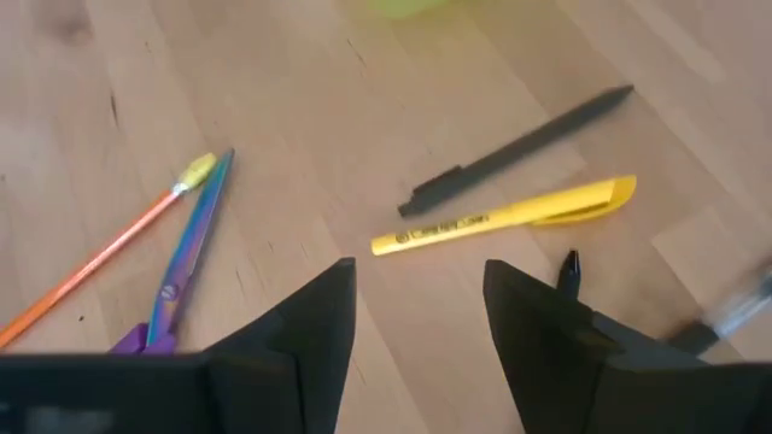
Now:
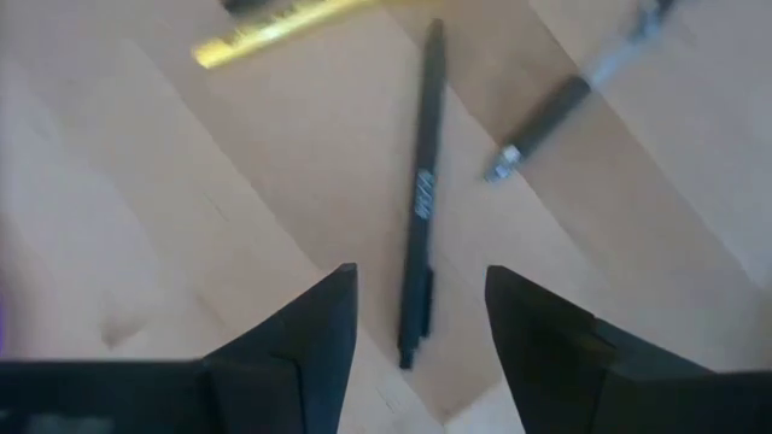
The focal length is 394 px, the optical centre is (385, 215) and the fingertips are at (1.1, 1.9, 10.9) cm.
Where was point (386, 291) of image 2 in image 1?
out of view
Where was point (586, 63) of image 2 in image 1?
[712, 309]
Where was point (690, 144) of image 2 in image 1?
out of view
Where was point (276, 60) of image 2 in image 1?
[432, 258]
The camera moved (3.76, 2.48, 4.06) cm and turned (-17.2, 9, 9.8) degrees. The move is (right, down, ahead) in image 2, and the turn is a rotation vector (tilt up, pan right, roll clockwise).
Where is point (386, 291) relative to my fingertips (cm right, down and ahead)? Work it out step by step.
Same point in image 1: out of view, so can't triangulate
Depth ≈ 17.1 cm
Right of the camera = (x − centre x) × depth ÷ focal length = (386 − 385) × 17.1 ÷ 394 = 0.0 cm
Down from the camera = (y − centre y) × depth ÷ focal length = (291 − 215) × 17.1 ÷ 394 = 3.3 cm
Offset = (right, down, depth) − fingertips = (0.0, 3.3, 17.1) − (1.1, 1.9, 10.9) = (-1.1, 1.4, 6.2) cm
Is that point where the fingertips would close? no
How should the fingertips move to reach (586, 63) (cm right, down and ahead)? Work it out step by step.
Same point in image 1: (712, 309)
Lens distortion: small
Without the rotation = (712, 309) rotated by (17.2, -9, -9.8) degrees = (618, 140)
Shift in y = 140 − 63 = 77 px
Pixels from centre = 140 − 215 = -75 px
Depth = (focal length × move down − pixels from centre × move ahead) ÷ shift = (394 × 2.48 − (-75) × 4.06) ÷ 77 = (977.12 − (-304.5)) ÷ 77 = 1281.62 ÷ 77 = 16.6 cm
Right of the camera ≈ 8.6 cm
Down from the camera ≈ -6.5 cm
Offset = (right, down, depth) − fingertips = (8.6, -6.5, 16.6) − (1.1, 1.9, 10.9) = (7.5, -8.4, 5.7) cm
Is that point where the fingertips would close? no
